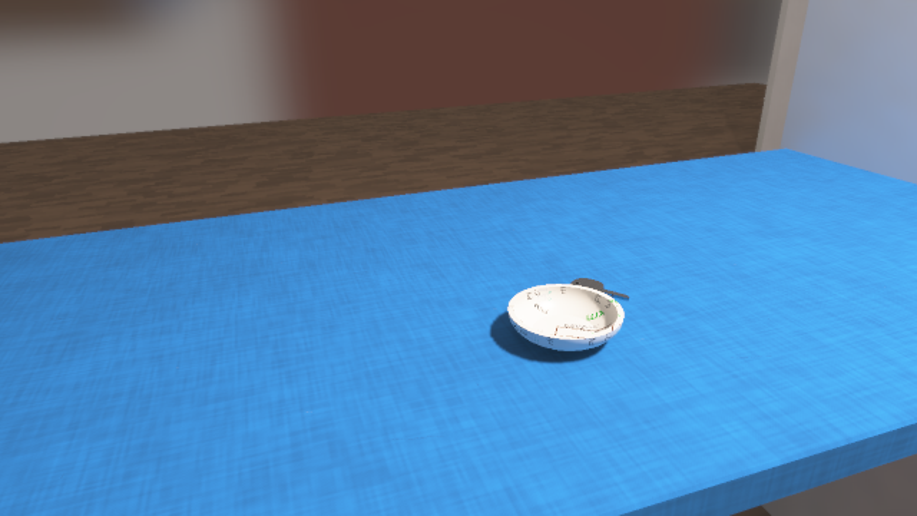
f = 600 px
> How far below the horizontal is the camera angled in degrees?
24
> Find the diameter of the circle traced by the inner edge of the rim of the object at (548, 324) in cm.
7.4
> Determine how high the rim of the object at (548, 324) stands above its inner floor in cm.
1.8
